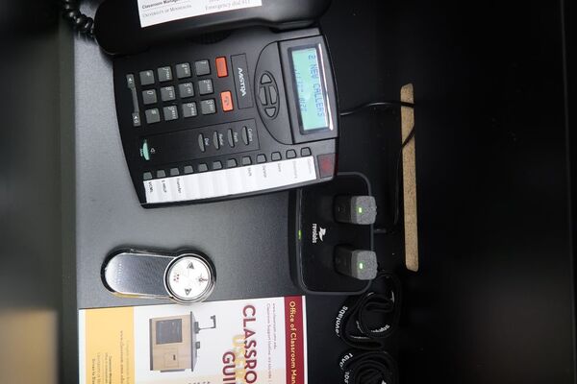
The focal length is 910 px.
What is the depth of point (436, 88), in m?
0.79
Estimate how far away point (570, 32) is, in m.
0.64
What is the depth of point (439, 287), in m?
0.80
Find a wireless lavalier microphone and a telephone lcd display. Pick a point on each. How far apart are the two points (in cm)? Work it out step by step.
Wireless lavalier microphone: pixel (355, 209), depth ≈ 83.0 cm
Telephone lcd display: pixel (310, 89), depth ≈ 82.4 cm
Offset in the image plane ≈ 11.7 cm
Depth offset = 83.0 − 82.4 = 0.6 cm
Distance = √(offset in the image plane² + depth offset²) = √(11.7² + 0.6²) = 11.7 cm
